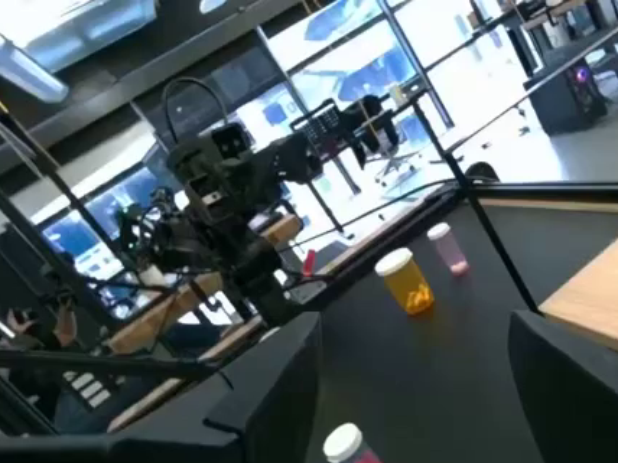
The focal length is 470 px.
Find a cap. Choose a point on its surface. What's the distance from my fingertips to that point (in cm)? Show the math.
Where the fingertips would meet: pixel (427, 338), depth ≈ 10.9 cm
Cap: pixel (344, 440), depth ≈ 30.9 cm
Forward = object depth - fingertip depth = 30.9 - 10.9 = 20.0 cm
Right of the fingertips ≈ -3.5 cm
Down from the fingertips ≈ 10.1 cm
Straight-line distance = √(forward² + right² + down²) = √(20.0² + (-3.5)² + 10.1²) = 22.7 cm
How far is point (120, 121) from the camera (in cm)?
343.6
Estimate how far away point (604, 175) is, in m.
2.588
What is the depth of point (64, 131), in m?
3.413
